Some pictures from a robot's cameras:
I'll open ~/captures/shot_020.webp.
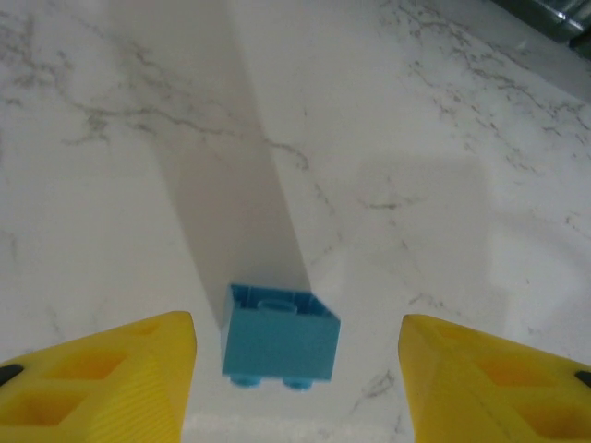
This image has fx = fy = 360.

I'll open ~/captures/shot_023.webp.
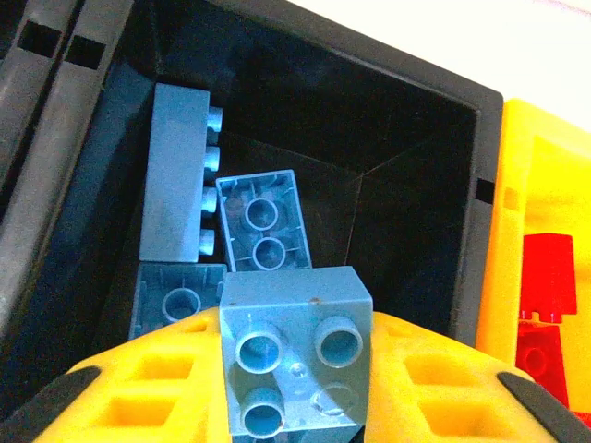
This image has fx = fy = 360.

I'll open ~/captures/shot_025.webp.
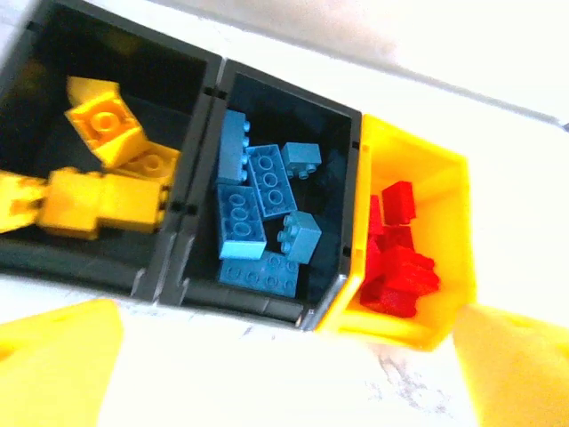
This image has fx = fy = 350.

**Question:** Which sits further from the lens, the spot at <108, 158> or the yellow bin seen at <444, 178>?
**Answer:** The yellow bin seen at <444, 178>

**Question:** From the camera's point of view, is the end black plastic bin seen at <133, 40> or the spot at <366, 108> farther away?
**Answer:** The spot at <366, 108>

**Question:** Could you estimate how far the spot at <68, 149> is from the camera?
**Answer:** 10.4 in

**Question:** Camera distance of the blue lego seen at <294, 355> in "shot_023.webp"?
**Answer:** 3.2 in

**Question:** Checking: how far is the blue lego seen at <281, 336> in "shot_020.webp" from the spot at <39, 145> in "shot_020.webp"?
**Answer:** 3.8 in

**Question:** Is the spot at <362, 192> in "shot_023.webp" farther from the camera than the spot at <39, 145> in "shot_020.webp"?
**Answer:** Yep

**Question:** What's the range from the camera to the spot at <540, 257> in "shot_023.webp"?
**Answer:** 6.8 in

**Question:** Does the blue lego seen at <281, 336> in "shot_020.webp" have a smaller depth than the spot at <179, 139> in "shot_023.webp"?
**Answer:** Yep

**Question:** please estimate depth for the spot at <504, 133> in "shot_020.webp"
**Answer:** 5.8 in

